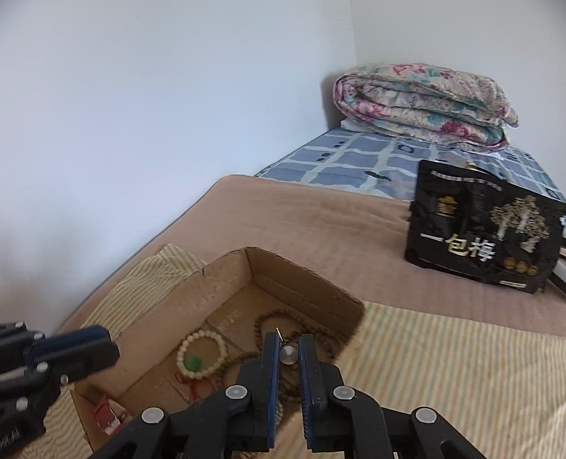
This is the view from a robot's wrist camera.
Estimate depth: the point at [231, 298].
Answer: 31.7 cm
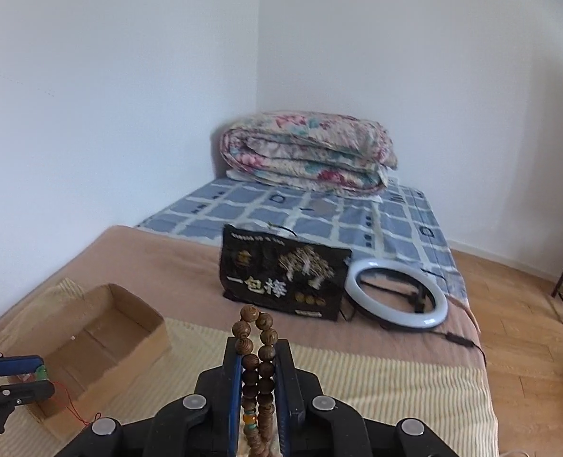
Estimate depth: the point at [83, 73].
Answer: 54.0 cm
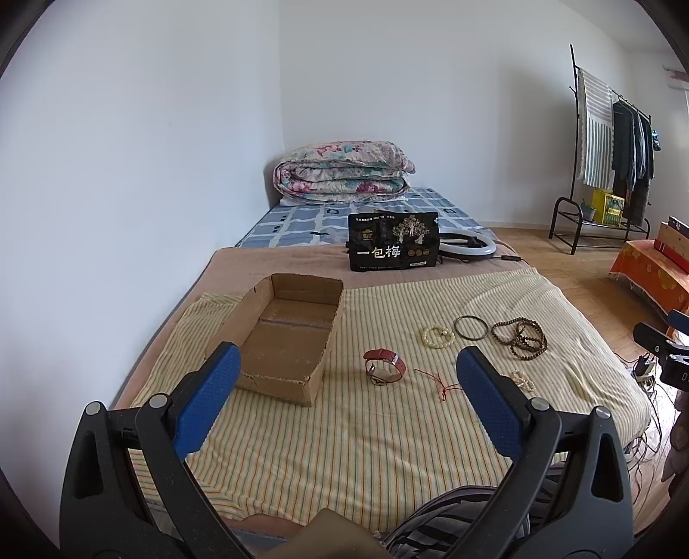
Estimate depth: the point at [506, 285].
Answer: 57.8 cm
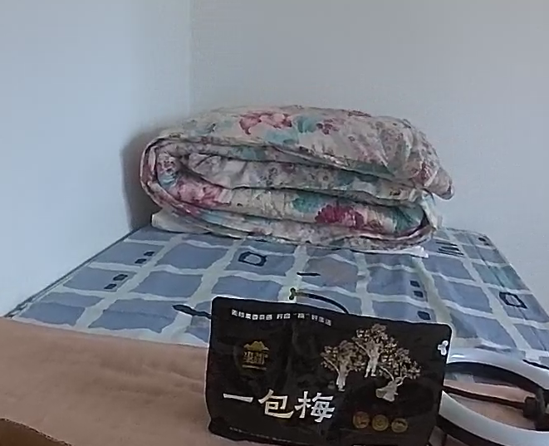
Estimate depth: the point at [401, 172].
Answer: 115.2 cm
